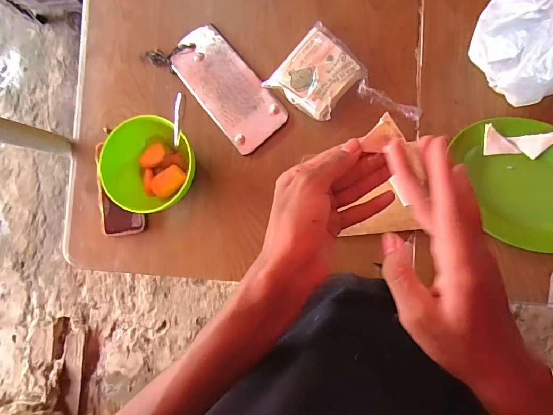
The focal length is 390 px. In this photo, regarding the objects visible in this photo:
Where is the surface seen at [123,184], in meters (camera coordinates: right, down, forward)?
(-0.252, -0.037, 0.633)

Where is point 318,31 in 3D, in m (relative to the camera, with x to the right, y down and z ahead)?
(0.068, -0.288, 0.630)

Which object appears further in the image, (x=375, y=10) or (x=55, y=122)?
(x=55, y=122)

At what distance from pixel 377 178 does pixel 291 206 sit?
9.2 cm

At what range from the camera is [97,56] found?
716mm

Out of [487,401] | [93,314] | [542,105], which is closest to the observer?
[487,401]

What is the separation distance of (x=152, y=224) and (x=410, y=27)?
0.544 metres

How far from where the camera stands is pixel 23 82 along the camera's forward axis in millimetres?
1586

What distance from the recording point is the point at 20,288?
1535 millimetres

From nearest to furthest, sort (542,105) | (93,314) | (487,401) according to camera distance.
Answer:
1. (487,401)
2. (542,105)
3. (93,314)

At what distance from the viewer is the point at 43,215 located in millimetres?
1528

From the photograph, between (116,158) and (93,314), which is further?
(93,314)

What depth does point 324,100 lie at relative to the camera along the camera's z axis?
2.011ft

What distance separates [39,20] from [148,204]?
1402 mm

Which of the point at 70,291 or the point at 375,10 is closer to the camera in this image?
the point at 375,10

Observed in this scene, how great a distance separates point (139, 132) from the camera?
642 mm

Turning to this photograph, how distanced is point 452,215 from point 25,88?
182.3cm

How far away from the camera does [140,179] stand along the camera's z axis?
2.163 ft

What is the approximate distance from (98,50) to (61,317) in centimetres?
117.0

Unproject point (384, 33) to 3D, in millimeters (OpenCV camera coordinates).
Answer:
(176, -285, 632)

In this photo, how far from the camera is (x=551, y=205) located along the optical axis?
1.875 ft

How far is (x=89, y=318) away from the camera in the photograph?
147.7cm

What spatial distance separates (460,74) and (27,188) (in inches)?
62.63
